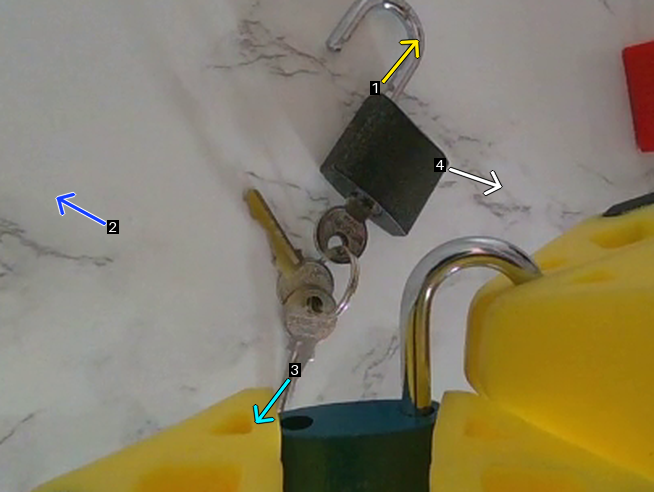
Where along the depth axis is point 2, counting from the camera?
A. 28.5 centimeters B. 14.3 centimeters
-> B. 14.3 centimeters
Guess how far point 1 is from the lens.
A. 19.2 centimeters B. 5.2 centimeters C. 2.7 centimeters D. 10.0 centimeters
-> A. 19.2 centimeters
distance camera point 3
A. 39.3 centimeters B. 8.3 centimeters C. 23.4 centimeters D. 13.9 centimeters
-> B. 8.3 centimeters
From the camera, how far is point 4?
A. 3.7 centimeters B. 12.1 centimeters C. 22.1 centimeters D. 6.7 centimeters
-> C. 22.1 centimeters
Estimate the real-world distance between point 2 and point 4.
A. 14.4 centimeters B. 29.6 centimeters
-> A. 14.4 centimeters
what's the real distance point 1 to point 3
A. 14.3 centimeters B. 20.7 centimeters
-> A. 14.3 centimeters
